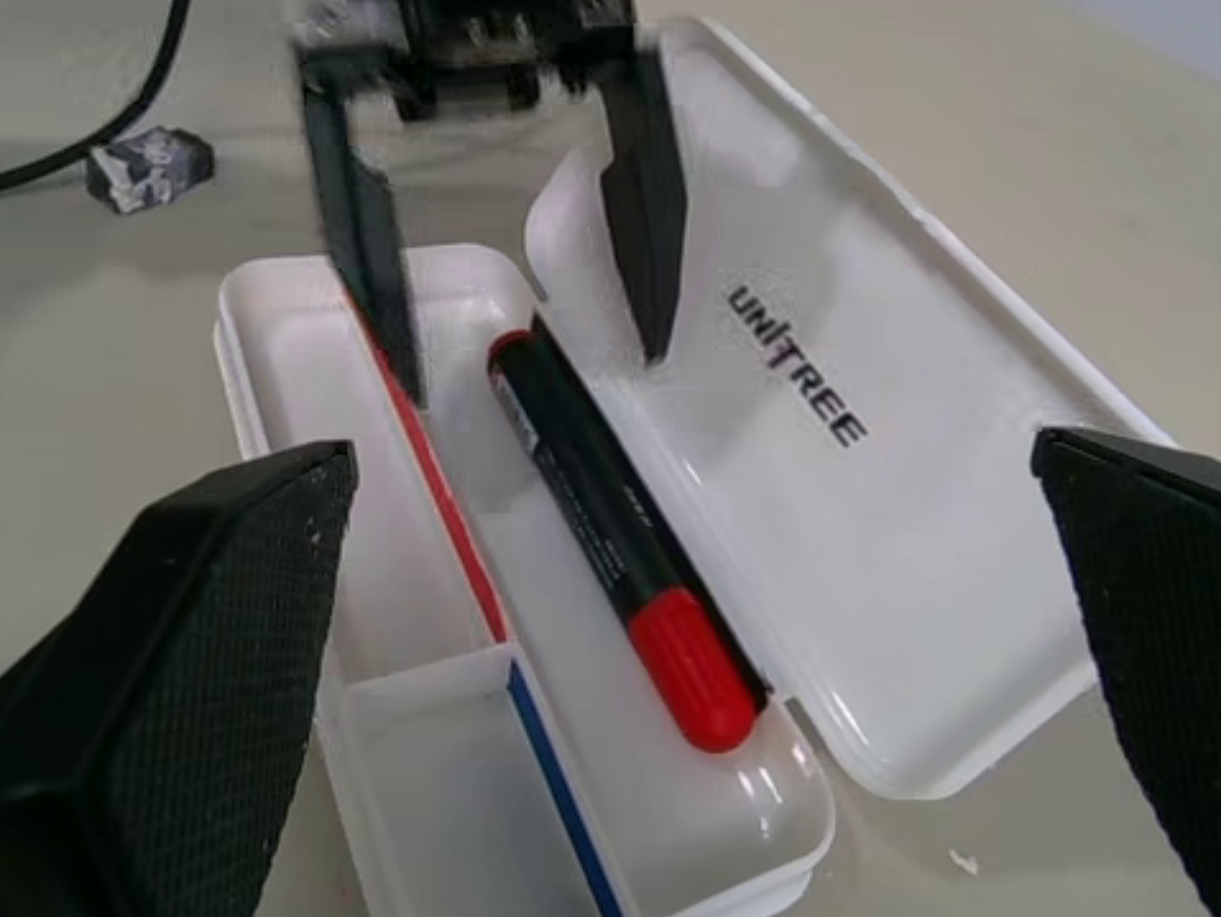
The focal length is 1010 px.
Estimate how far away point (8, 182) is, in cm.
31.7
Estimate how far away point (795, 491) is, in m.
0.23
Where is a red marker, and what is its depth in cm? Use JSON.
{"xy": [693, 665], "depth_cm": 21.6}
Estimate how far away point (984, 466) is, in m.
0.20
